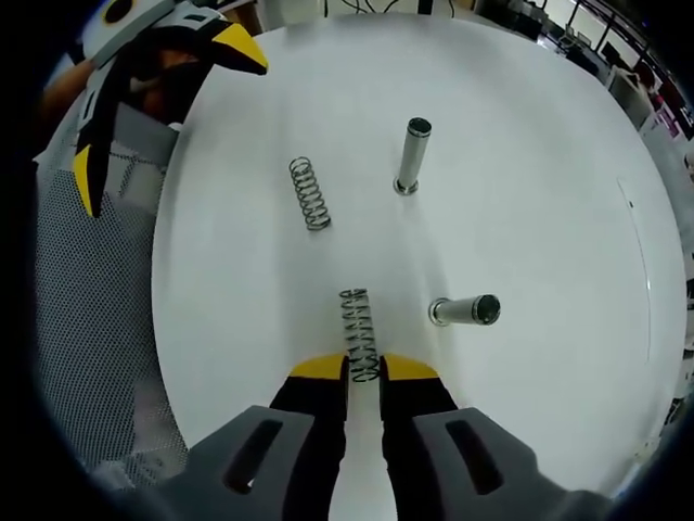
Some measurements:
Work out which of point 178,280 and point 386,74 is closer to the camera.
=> Going with point 178,280.
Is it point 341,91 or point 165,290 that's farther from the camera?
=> point 341,91
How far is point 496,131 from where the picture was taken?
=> About 16.1 centimeters from the camera.
